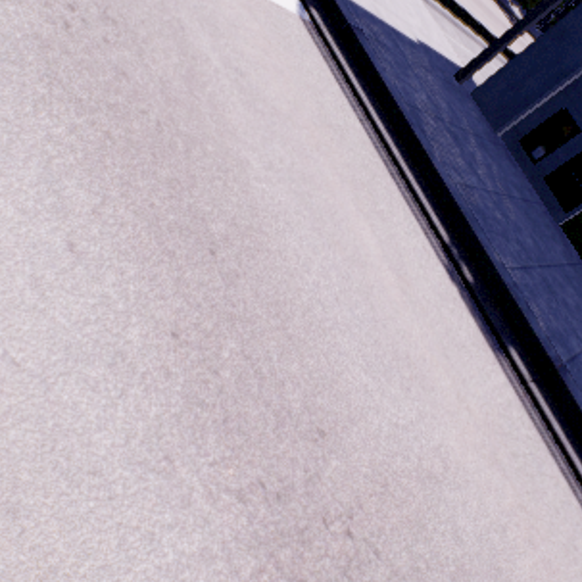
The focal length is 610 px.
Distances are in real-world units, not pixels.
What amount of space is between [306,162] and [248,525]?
3.30 m

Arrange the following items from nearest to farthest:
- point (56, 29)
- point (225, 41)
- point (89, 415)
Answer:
point (89, 415) → point (56, 29) → point (225, 41)

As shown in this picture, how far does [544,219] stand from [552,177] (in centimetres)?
102

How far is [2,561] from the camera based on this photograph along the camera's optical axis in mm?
2310

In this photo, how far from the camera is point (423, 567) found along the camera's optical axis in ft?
12.2

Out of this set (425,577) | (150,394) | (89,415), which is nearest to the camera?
(89,415)

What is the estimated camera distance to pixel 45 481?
254cm

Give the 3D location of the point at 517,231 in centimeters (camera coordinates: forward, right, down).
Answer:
(824, 320, -84)

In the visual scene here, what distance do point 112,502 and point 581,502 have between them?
4768 mm

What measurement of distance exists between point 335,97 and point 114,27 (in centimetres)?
292

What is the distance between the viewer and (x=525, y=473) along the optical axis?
5.23 meters

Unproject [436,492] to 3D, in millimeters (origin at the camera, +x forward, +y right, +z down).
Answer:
(4203, 1018, 1369)

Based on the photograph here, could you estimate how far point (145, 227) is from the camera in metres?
3.62

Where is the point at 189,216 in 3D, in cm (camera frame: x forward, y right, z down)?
(394, -61, -48)

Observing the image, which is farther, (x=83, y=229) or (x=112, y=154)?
(x=112, y=154)

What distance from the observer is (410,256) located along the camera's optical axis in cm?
593

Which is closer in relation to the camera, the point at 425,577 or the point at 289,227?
the point at 425,577

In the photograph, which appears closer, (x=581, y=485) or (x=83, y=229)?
(x=83, y=229)

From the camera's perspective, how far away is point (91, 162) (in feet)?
11.8

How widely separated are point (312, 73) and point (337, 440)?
438 cm

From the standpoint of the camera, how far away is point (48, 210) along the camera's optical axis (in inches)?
127

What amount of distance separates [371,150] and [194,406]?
432 centimetres

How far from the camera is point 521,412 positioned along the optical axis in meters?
5.84
